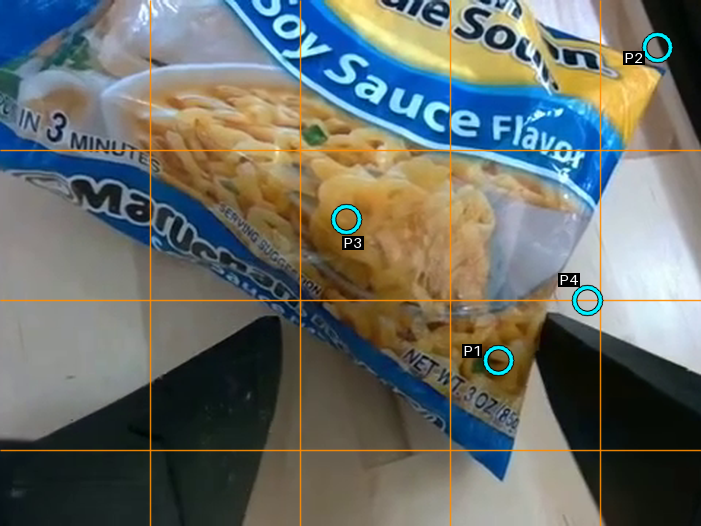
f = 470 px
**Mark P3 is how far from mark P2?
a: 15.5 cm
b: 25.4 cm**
a: 15.5 cm

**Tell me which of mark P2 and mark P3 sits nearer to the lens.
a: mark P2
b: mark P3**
b: mark P3

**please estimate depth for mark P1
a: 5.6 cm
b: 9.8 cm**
b: 9.8 cm

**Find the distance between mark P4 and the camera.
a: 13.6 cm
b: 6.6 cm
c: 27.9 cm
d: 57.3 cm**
a: 13.6 cm

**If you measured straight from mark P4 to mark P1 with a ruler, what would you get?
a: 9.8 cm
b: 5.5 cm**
b: 5.5 cm

